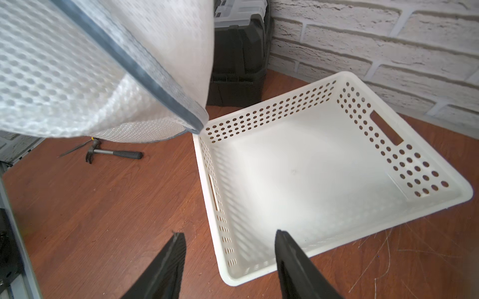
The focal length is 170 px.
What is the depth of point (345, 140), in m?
0.347
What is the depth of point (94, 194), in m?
0.402
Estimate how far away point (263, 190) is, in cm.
33.4
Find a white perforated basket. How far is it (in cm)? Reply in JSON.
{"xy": [303, 169], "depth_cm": 33.7}
